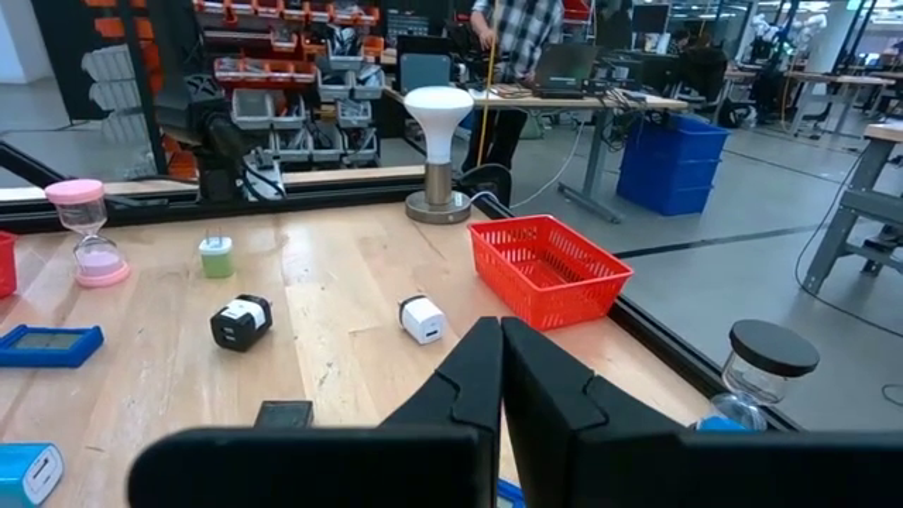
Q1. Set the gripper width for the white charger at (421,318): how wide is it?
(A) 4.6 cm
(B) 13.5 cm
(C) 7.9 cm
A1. A

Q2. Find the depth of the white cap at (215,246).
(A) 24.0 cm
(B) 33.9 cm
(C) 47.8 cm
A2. C

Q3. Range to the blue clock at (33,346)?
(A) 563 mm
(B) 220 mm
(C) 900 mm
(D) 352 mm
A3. D

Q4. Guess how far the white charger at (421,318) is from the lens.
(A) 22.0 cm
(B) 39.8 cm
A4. B

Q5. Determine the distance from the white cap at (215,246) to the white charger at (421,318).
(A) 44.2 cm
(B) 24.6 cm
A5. B

